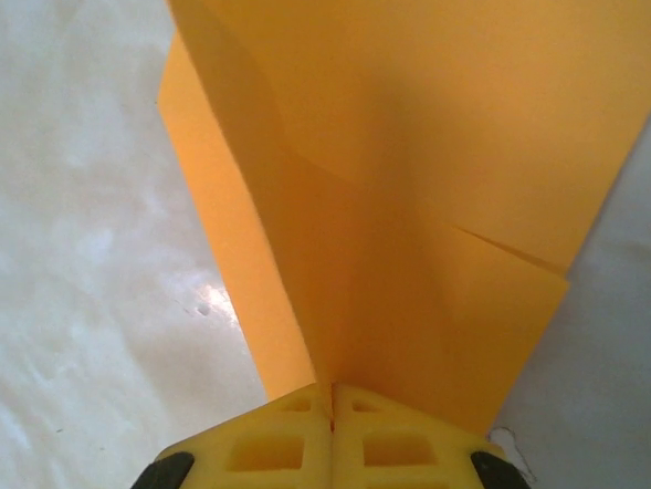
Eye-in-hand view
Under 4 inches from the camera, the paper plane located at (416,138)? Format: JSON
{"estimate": true}

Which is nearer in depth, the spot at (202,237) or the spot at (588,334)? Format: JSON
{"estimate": "spot at (588,334)"}

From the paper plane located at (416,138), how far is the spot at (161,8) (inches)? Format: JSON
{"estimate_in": 2.7}

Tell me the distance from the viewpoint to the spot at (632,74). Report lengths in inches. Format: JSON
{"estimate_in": 2.8}

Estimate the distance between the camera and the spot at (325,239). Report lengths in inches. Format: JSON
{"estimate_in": 3.7}

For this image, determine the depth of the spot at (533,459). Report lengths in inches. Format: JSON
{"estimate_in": 3.3}

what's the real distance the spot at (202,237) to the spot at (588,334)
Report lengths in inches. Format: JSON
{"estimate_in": 3.3}

